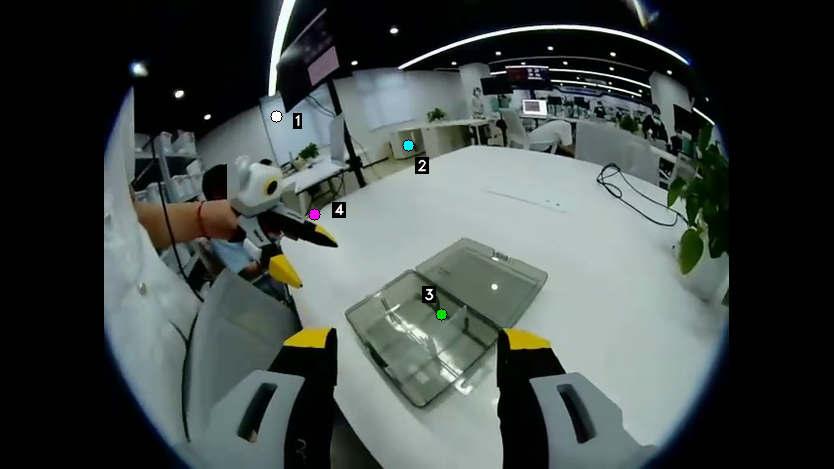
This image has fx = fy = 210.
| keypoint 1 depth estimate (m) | 3.38 |
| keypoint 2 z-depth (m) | 4.59 |
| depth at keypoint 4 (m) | 0.73 |
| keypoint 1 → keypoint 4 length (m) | 4.81 |
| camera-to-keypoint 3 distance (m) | 0.27 |
